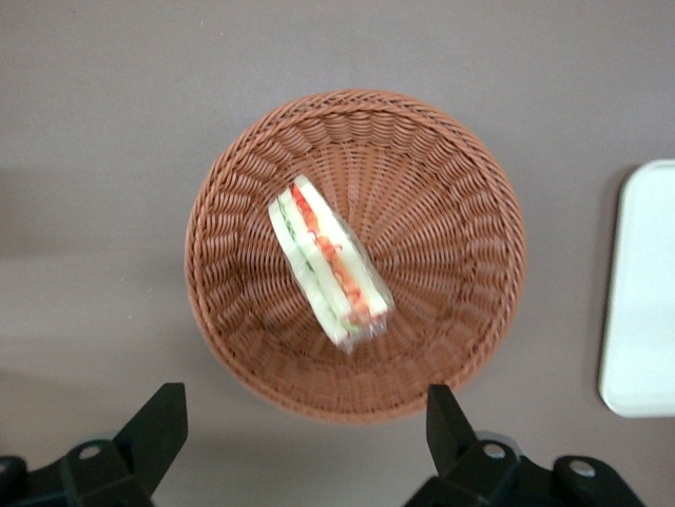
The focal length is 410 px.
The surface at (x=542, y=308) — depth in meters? 0.421 metres
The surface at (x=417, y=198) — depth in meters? 0.380 metres
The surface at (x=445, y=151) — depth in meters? 0.347 metres
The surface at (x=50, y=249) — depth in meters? 0.395 metres
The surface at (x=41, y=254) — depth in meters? 0.395 metres
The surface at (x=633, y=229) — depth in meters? 0.406 metres
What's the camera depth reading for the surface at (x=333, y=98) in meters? 0.324 metres
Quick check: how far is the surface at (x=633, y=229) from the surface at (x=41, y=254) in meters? 0.584 metres
